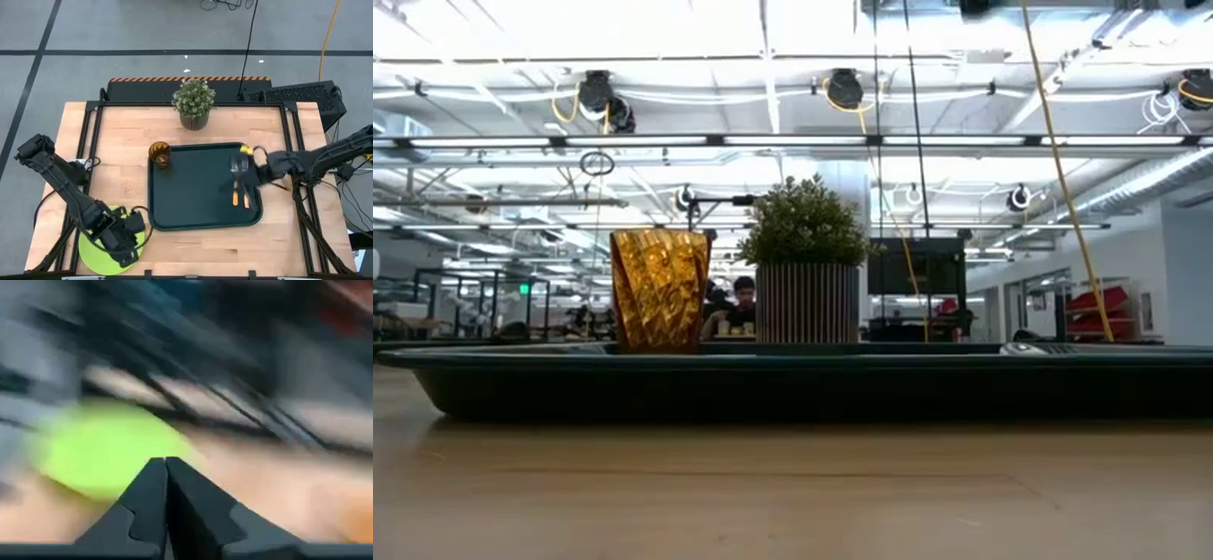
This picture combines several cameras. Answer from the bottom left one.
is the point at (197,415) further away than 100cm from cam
Nope
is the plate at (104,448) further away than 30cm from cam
Yep
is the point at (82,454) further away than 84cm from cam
Nope
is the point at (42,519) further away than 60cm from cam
Nope
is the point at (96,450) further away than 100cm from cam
Nope
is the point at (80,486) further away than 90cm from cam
Nope
